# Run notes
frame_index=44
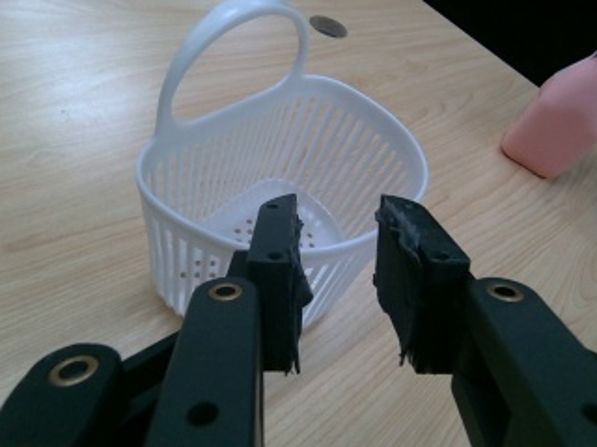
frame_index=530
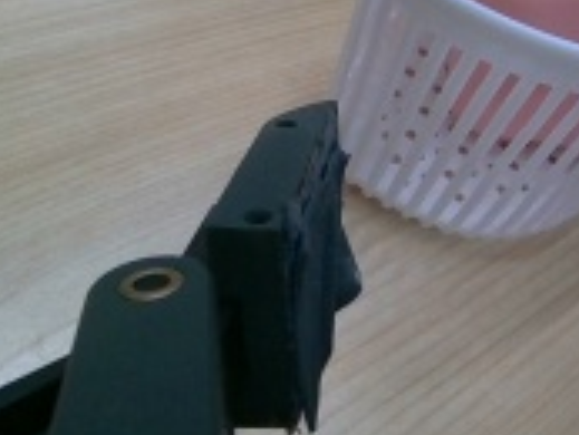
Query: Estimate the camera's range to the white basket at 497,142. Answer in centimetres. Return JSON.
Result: {"answer_cm": 17.7}
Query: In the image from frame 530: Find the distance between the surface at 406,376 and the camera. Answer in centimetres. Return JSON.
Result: {"answer_cm": 19.6}
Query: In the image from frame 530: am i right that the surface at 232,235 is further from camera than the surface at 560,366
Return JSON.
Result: {"answer": false}
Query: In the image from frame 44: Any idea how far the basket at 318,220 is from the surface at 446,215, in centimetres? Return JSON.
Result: {"answer_cm": 13.0}
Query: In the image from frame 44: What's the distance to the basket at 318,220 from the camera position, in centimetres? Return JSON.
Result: {"answer_cm": 28.0}
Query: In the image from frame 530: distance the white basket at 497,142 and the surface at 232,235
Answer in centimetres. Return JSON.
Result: {"answer_cm": 11.9}
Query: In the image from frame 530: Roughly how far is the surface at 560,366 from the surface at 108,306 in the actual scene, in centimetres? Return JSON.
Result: {"answer_cm": 16.9}
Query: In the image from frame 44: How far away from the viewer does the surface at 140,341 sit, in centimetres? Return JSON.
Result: {"answer_cm": 20.0}
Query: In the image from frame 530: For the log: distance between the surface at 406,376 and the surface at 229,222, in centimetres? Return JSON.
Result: {"answer_cm": 13.3}
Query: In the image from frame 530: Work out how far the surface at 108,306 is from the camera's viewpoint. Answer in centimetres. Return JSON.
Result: {"answer_cm": 7.3}
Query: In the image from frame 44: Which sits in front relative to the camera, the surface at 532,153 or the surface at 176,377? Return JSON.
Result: {"answer": "surface at 176,377"}
